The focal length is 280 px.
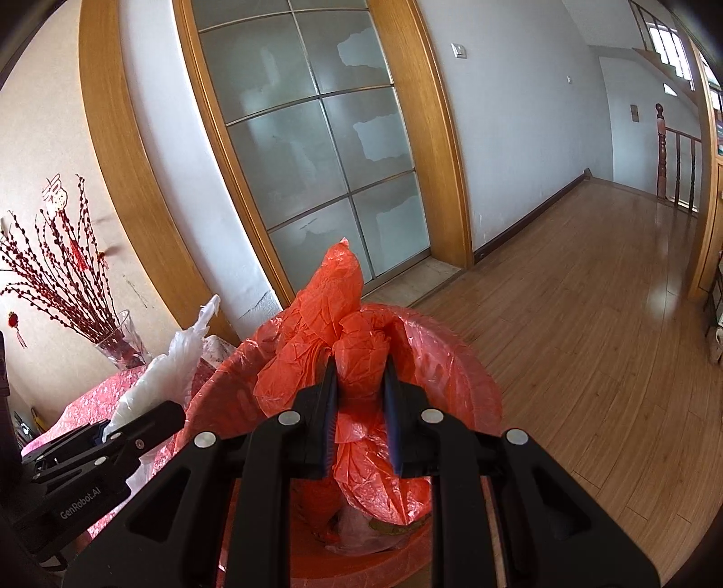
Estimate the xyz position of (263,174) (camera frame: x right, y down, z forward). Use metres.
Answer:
(-0.416, -0.511, 1.070)

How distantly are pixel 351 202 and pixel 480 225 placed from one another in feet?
2.446

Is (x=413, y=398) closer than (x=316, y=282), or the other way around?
(x=413, y=398)

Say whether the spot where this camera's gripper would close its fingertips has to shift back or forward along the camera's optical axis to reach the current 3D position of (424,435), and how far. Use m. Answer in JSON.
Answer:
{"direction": "back", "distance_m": 0.056}

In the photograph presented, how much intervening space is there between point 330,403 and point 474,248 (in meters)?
1.596

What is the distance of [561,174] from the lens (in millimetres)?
1897

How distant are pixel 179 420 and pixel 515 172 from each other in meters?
1.977

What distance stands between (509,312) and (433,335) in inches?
44.44

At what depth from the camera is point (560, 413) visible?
0.708 metres

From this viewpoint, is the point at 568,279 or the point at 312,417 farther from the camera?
the point at 568,279

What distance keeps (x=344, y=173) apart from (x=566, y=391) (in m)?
1.341

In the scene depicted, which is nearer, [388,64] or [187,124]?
[187,124]

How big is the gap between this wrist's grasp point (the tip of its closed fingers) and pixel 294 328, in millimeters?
47

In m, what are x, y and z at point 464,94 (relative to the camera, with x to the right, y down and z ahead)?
(0.527, -1.013, 1.080)

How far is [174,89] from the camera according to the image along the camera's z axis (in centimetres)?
52.6

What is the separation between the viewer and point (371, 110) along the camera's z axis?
1.185 metres

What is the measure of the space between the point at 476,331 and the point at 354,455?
3.827ft

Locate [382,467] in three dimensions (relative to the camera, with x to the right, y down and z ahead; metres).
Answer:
(0.009, 0.068, 0.094)

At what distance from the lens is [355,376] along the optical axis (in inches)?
4.02

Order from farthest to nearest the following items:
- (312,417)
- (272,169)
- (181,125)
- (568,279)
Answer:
(568,279) → (272,169) → (181,125) → (312,417)

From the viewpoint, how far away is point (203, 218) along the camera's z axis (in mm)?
750

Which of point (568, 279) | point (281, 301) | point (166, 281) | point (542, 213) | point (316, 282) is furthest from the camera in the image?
point (542, 213)

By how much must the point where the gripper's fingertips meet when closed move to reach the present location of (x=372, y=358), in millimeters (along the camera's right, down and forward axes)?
(3, -12, -24)

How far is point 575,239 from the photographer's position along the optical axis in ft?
4.833

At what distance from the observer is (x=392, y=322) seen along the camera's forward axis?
0.125 meters

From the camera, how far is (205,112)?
1.997 feet

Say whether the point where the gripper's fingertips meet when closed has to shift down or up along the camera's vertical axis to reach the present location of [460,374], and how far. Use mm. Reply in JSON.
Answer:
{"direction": "down", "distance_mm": 25}
